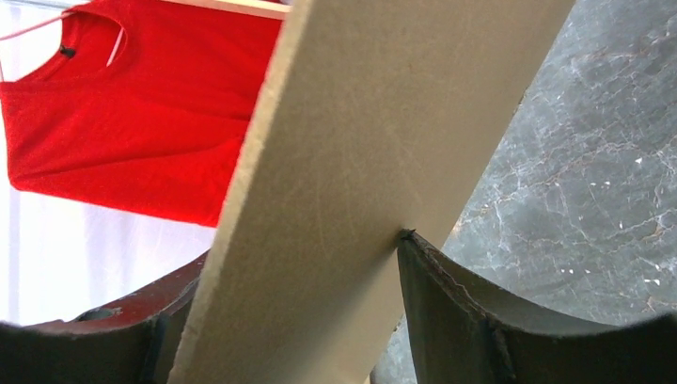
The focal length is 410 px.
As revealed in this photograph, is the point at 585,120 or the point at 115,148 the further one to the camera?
the point at 115,148

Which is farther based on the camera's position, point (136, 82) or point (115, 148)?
point (136, 82)

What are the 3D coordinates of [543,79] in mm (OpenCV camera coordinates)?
(177, -97, 353)

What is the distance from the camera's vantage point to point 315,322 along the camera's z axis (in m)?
0.111

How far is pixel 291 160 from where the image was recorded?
0.225 feet

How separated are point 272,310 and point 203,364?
0.058ft

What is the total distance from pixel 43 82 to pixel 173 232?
0.281 m

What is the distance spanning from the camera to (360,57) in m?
0.072

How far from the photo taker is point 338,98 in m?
0.072

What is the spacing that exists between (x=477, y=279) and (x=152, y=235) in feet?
2.030

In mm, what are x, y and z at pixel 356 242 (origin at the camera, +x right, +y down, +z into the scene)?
(5, 14, 110)

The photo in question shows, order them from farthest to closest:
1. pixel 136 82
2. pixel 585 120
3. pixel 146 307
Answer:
pixel 136 82, pixel 585 120, pixel 146 307

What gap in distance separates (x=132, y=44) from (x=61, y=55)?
8.0 centimetres

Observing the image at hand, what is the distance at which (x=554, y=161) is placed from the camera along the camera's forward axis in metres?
0.346

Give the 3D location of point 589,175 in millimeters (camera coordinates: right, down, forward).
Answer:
(195, -13, 320)

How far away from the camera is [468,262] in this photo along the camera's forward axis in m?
0.436

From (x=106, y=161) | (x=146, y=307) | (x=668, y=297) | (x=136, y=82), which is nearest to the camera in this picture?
(x=146, y=307)

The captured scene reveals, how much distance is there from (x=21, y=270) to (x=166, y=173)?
0.328 m

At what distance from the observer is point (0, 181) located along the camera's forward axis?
1.779ft

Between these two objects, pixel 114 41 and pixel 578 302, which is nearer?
pixel 578 302

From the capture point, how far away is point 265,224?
7.1 centimetres

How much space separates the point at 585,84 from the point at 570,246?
130 millimetres

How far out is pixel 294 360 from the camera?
0.112m
